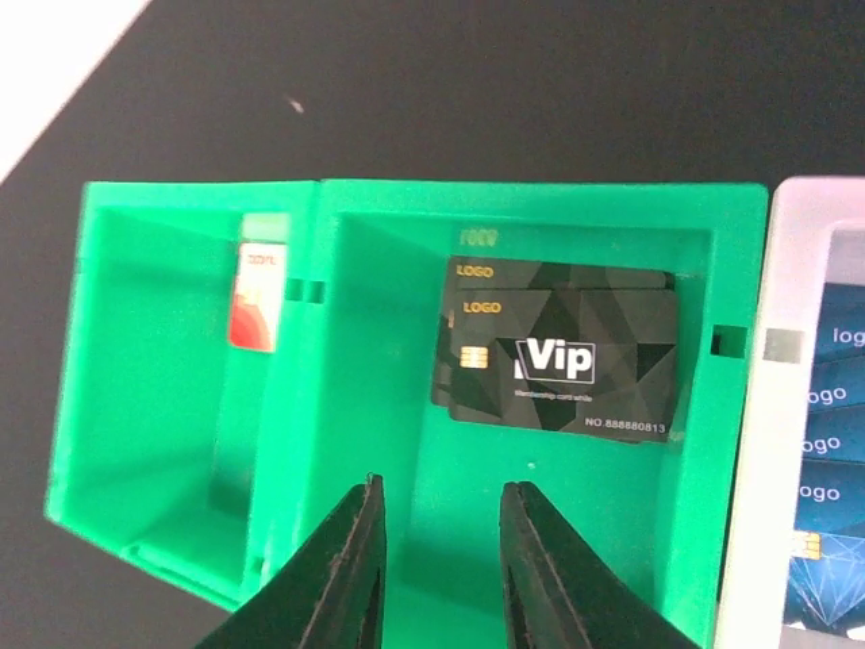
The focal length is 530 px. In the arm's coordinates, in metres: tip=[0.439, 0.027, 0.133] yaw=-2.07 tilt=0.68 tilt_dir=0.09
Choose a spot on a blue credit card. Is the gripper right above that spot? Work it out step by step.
Blue credit card: at (839, 379)
Where the gripper would land: (568, 438)
Error right in the picture ≈ 0.086 m
Error up in the picture ≈ 0.022 m
Picture right, in the arm's axes = (cos(yaw), sin(yaw)) = (cos(-2.07), sin(-2.07)) = (-0.479, -0.878)
Picture up, in the arm's axes = (-sin(yaw), cos(yaw)) = (0.878, -0.479)
Move = error right × picture right + error up × picture up = 0.086 × (-0.479, -0.878) + 0.022 × (0.878, -0.479) = (-0.022, -0.086) m
Target = tip + move = (0.439, 0.027) + (-0.022, -0.086) = (0.417, -0.059) m
Distance to move = √((-0.022)² + (-0.086)²) = 0.089 m
Lined up (within 0.02 m)? 0.089 ≥ 0.02, so no
